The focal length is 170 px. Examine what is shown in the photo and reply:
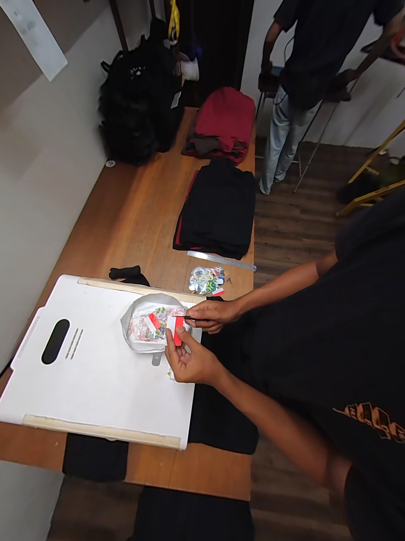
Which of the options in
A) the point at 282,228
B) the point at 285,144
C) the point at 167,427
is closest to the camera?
the point at 167,427

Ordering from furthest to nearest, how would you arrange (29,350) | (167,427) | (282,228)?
(282,228) → (29,350) → (167,427)

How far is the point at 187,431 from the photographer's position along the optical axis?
0.462m

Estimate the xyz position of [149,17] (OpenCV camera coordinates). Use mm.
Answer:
(-373, -1765, 1223)

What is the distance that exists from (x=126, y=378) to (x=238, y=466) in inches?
17.99

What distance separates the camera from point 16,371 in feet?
1.591

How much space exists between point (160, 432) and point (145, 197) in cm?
94.9

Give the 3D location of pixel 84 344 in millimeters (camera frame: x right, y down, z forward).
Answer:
(-348, 219, 518)

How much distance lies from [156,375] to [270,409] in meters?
0.321

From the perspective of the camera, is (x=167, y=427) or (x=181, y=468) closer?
(x=167, y=427)

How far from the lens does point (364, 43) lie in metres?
1.508

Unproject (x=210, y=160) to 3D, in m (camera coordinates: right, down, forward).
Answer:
(0.050, -0.659, 1.046)

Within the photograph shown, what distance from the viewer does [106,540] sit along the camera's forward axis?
3.331 ft

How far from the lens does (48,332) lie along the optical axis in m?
0.520

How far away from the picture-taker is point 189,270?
0.802 m

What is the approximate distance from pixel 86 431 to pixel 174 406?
225 millimetres

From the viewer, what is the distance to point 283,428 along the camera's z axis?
1.033ft

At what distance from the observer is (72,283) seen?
0.582 metres

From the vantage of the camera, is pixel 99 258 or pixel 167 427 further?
pixel 99 258

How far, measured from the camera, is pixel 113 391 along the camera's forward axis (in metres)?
0.479

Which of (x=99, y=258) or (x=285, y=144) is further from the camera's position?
(x=285, y=144)

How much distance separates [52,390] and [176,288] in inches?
18.96

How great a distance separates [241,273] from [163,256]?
1.206 feet
